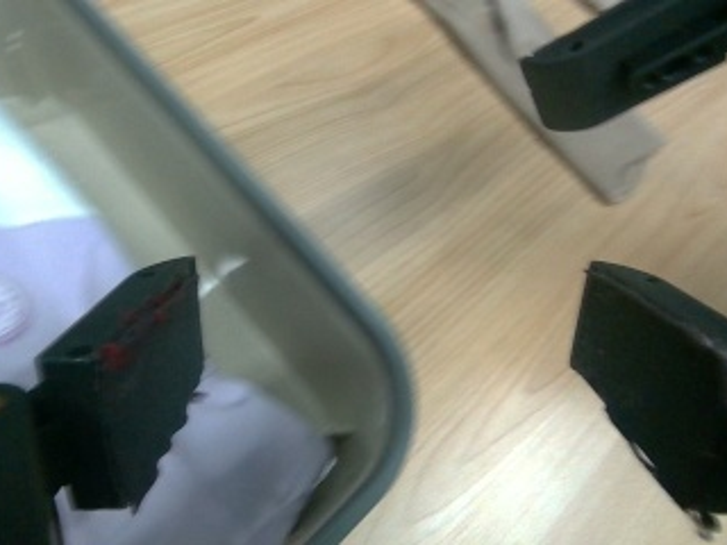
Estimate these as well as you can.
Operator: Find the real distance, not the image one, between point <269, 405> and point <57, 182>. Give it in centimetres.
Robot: 11.0 centimeters
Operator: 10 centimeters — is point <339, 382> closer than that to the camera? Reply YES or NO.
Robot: NO
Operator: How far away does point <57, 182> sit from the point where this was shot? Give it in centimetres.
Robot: 17.3 centimeters
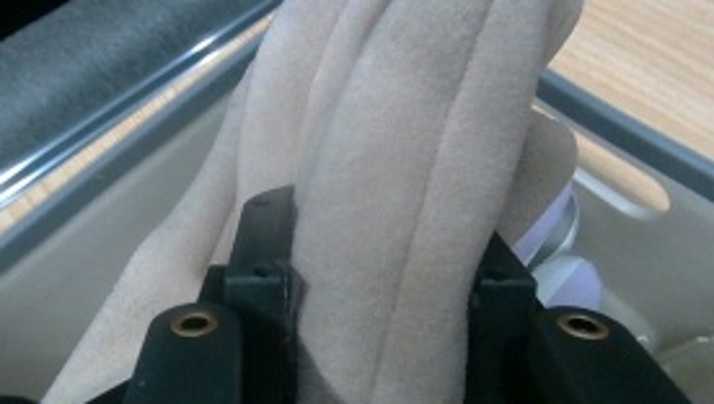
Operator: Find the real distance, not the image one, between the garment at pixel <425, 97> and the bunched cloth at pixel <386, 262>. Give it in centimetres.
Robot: 2.4 centimeters
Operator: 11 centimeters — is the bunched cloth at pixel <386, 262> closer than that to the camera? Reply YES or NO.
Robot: YES
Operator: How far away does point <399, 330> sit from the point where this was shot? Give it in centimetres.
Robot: 7.9 centimeters
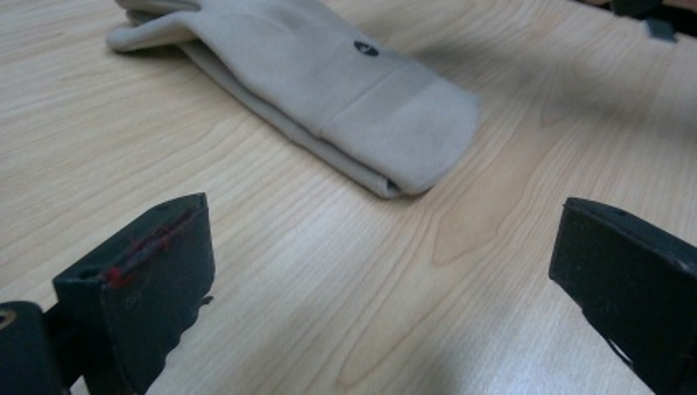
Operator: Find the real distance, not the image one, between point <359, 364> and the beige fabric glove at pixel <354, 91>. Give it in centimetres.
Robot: 12.6 centimeters
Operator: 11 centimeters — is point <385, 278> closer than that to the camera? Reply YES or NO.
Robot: NO
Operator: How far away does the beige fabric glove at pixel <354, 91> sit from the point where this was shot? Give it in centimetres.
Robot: 18.0 centimeters
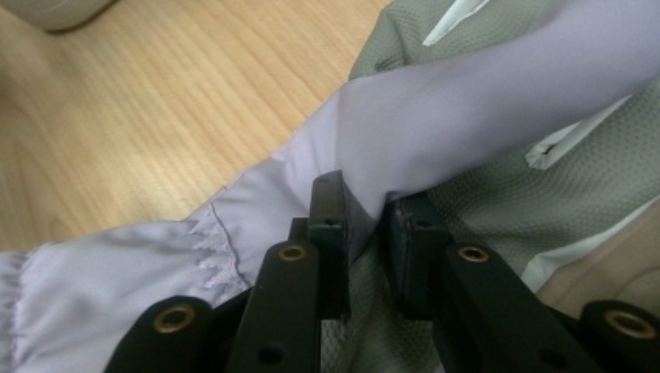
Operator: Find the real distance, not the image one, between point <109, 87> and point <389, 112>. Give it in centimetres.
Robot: 15.3 centimeters
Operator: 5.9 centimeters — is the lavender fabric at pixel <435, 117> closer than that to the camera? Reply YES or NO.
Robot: NO
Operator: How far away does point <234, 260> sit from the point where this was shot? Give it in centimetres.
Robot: 11.5 centimeters
